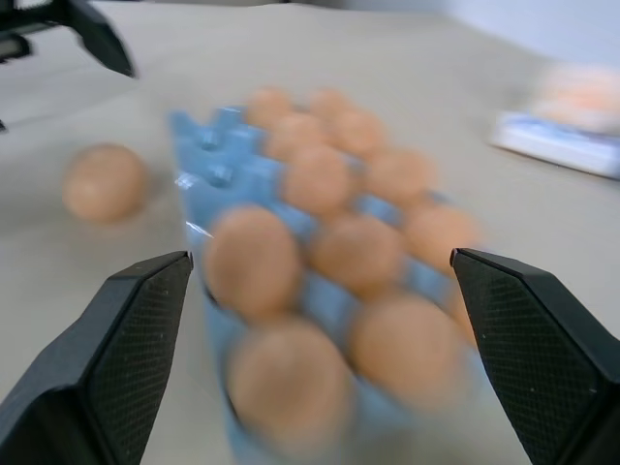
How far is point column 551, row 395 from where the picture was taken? roughly 6.4 cm
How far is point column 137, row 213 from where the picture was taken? roughly 24.3 cm
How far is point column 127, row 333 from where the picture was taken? roughly 6.5 cm
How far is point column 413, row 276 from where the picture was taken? roughly 17.4 cm
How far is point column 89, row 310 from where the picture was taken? roughly 6.6 cm
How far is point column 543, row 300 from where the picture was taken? roughly 6.8 cm
